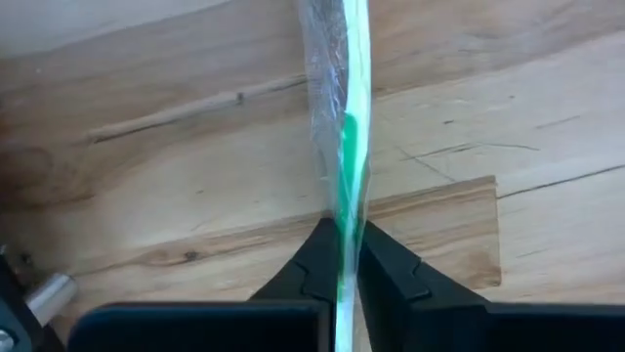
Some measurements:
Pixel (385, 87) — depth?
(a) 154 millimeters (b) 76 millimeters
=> b
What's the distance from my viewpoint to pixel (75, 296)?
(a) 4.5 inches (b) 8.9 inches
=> a
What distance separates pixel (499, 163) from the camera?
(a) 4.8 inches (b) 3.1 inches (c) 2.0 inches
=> b
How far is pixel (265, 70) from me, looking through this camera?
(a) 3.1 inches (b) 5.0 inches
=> a
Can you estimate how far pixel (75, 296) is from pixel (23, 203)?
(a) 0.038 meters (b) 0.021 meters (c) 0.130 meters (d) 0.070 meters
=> a
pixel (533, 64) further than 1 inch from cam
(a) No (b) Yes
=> b
